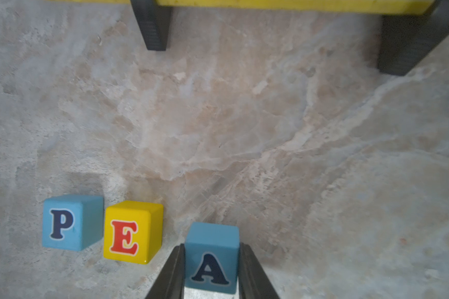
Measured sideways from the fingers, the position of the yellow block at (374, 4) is 78 millimeters right.
